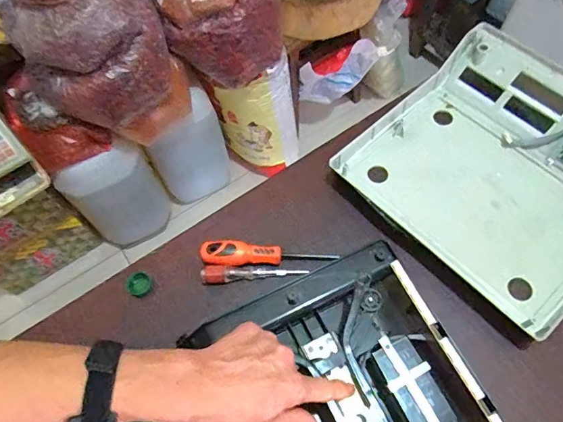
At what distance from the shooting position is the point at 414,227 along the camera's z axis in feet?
2.058

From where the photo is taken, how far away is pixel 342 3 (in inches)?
48.30

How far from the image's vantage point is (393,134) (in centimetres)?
68.3

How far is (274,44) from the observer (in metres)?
1.097

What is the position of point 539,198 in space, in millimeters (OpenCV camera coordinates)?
(362, -18, 630)

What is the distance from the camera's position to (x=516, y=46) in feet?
2.196

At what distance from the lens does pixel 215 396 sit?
1.213 feet

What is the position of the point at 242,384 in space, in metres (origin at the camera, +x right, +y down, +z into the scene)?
(-0.033, 0.147, 0.378)

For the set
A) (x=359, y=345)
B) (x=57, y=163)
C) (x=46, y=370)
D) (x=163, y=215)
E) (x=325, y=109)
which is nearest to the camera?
(x=46, y=370)

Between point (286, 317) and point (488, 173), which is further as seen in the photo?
point (488, 173)

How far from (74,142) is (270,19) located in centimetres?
55.0

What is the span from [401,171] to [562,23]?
687mm

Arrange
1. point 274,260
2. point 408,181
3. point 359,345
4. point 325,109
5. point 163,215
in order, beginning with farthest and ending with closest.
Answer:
point 325,109
point 163,215
point 408,181
point 274,260
point 359,345

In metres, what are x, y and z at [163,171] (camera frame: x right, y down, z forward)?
(-0.348, -0.118, 1.327)

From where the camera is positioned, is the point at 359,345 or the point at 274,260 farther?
the point at 274,260

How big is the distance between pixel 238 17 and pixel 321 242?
0.651 m

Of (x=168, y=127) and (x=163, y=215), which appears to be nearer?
(x=168, y=127)

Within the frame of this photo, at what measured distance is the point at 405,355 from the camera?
1.557 ft

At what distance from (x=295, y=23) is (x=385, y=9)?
0.349 meters

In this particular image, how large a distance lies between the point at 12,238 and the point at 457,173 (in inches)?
45.00

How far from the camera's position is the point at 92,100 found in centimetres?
99.1

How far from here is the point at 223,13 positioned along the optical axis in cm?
103.1

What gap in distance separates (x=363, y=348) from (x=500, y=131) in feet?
1.295
